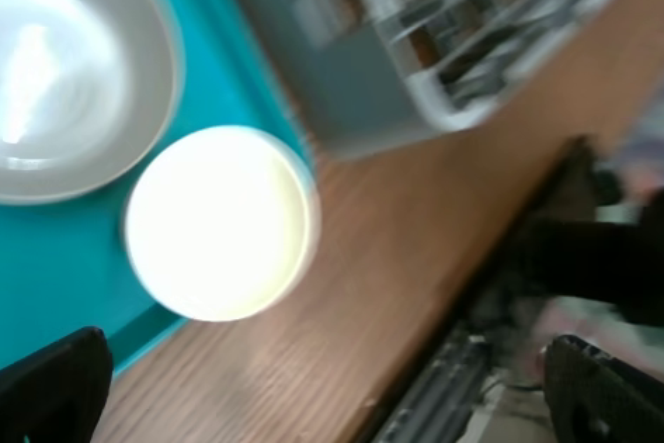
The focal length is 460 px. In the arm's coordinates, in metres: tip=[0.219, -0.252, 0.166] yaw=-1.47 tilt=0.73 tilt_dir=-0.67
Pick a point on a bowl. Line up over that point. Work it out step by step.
Bowl: at (221, 224)
Going straight down, the gripper lands at: (196, 287)
Error right in the picture ≈ 0.009 m
Error up in the picture ≈ 0.024 m
Picture right, in the arm's axes = (cos(yaw), sin(yaw)) = (cos(-1.47), sin(-1.47)) = (0.101, -0.995)
Picture up, in the arm's axes = (-sin(yaw), cos(yaw)) = (0.995, 0.101)
Move = error right × picture right + error up × picture up = 0.009 × (0.101, -0.995) + 0.024 × (0.995, 0.101) = (0.025, -0.007) m
New position = tip + move = (0.219, -0.252) + (0.025, -0.007) = (0.244, -0.259) m
Length of the move = √(0.025² + (-0.007)²) = 0.026 m
Lined up before the move (within 0.02 m)? 0.026 ≥ 0.02, so no
